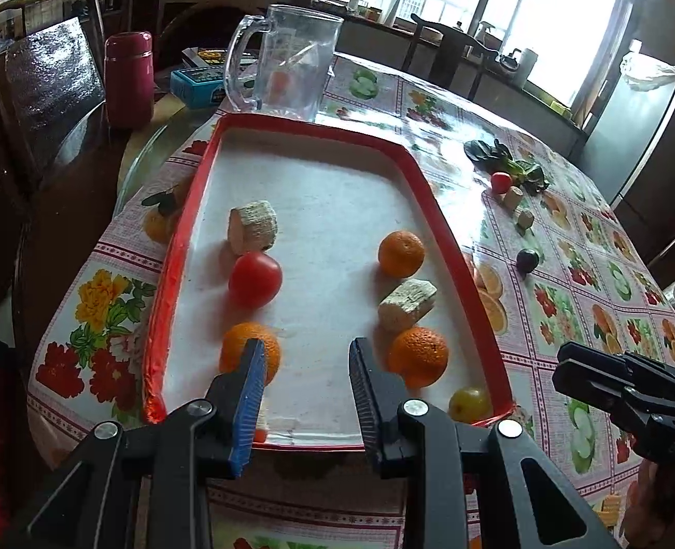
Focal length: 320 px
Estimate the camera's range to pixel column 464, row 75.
129.7 cm
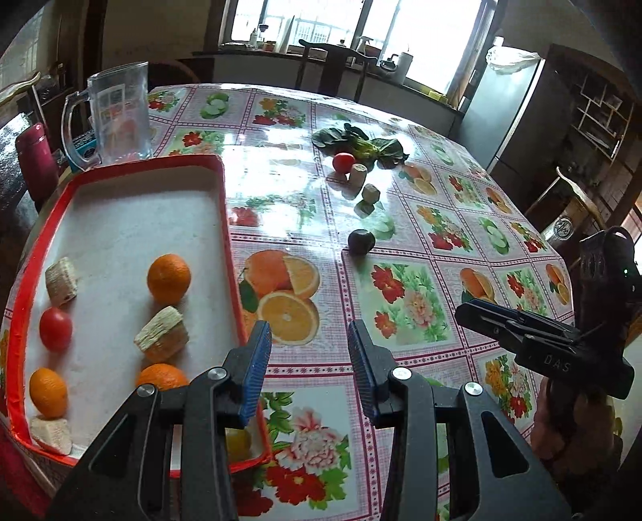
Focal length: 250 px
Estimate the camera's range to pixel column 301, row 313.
19.1 cm
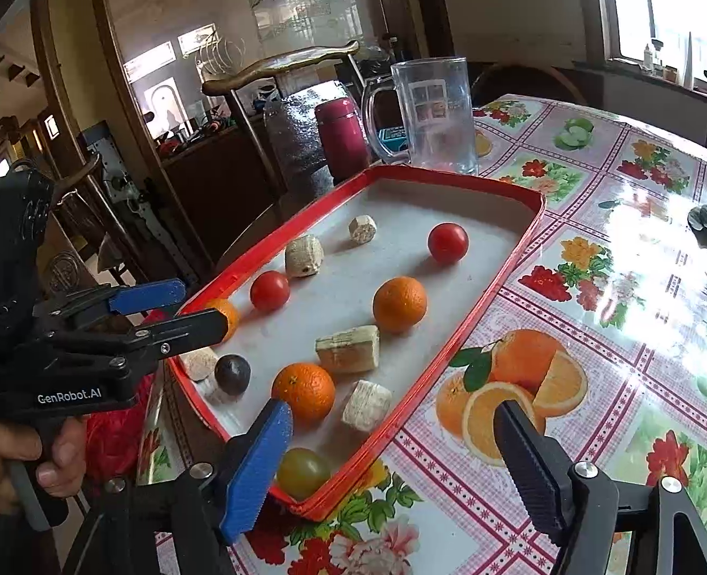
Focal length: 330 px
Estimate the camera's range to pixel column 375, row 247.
29.5 cm
